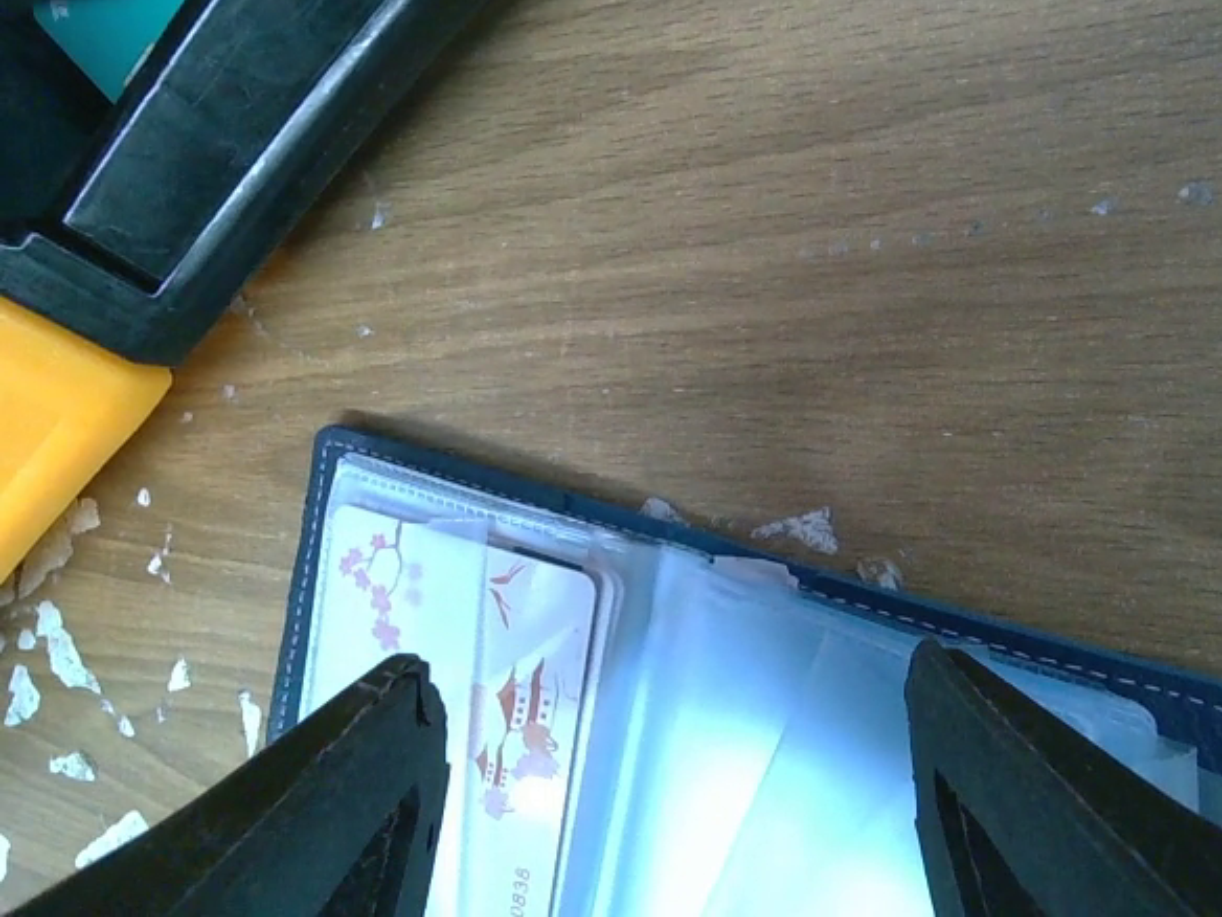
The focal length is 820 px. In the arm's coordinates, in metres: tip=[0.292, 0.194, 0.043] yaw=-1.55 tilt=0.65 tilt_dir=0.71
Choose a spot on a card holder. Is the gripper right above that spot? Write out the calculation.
Card holder: pixel (718, 765)
Where the gripper would land: (739, 658)
Offset right in the picture ≈ -0.005 m
Offset up in the picture ≈ -0.017 m
Picture right, in the arm's axes = (cos(yaw), sin(yaw)) = (cos(-1.55), sin(-1.55)) = (0.021, -1.000)
Picture up, in the arm's axes = (-sin(yaw), cos(yaw)) = (1.000, 0.021)
Move = offset right × picture right + offset up × picture up = -0.005 × (0.021, -1.000) + (-0.017) × (1.000, 0.021) = (-0.017, 0.005) m
Target = tip + move = (0.292, 0.194) + (-0.017, 0.005) = (0.275, 0.199) m
Length of the move = √((-0.017)² + 0.005²) = 0.018 m
Lined up (within 0.02 m)? 0.018 < 0.02, so yes
